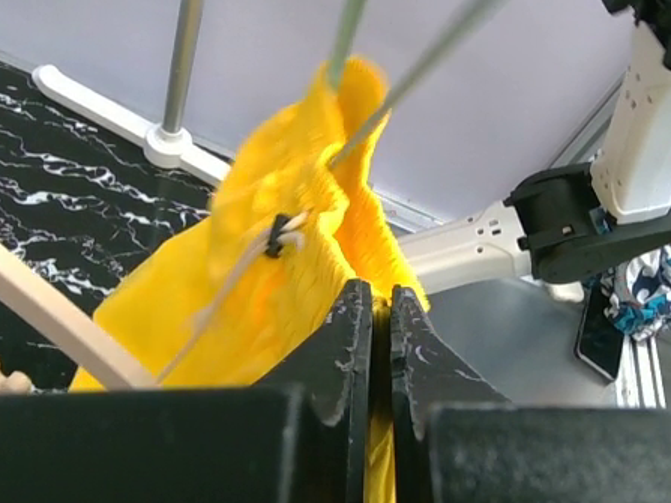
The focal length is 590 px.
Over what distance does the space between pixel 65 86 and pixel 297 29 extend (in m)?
0.313

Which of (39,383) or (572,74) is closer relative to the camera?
(39,383)

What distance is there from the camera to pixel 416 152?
0.823 meters

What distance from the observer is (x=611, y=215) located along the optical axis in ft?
1.612

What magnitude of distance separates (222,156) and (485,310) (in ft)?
1.385

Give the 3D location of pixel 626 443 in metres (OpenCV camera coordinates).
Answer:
(0.018, 0.012, 0.035)

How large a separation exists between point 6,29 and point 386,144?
21.05 inches

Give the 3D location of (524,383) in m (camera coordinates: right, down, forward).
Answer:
(0.248, 0.173, 0.754)

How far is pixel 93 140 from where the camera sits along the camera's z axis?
0.766 m

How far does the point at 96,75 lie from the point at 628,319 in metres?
0.838

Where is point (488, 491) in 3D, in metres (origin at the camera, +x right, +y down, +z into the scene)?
(0.009, 0.014, 0.035)

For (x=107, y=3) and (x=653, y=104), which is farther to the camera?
(x=107, y=3)

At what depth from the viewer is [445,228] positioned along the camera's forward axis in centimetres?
55.3

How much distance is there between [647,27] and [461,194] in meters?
0.513

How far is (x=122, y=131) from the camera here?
776mm

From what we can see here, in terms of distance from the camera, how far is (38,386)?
580 millimetres

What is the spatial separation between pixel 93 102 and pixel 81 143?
0.199 feet

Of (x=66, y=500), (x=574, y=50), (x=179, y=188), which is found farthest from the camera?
(x=179, y=188)

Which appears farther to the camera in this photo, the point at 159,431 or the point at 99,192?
the point at 99,192

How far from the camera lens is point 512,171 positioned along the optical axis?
807 mm

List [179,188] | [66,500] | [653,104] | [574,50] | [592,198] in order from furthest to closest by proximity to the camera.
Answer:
[179,188]
[574,50]
[592,198]
[653,104]
[66,500]

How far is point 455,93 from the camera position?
737 millimetres

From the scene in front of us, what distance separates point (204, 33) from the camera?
74.8 centimetres
